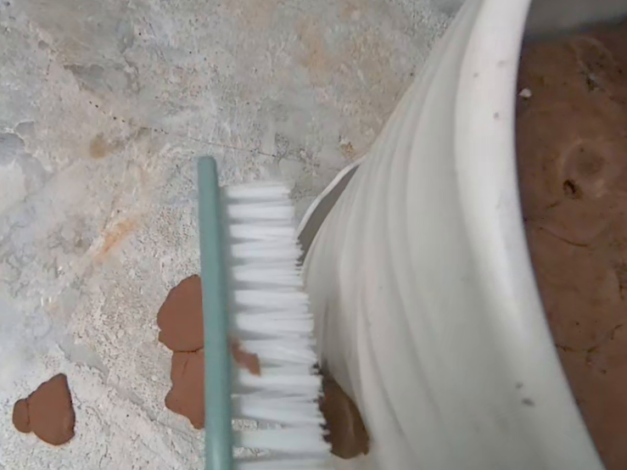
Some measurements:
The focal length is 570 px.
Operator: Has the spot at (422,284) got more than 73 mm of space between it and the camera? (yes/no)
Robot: Yes.
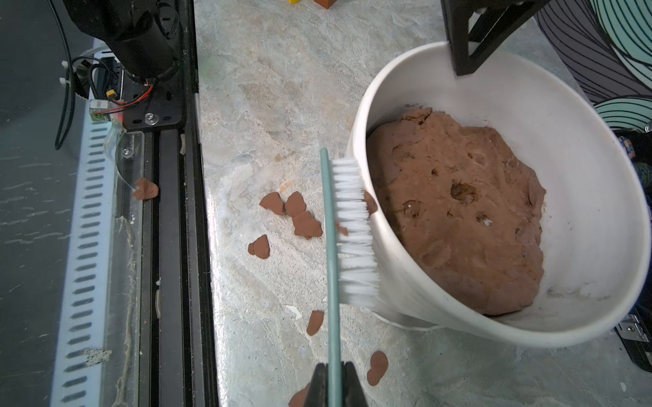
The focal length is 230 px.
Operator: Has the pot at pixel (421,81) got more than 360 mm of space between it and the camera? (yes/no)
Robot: No.
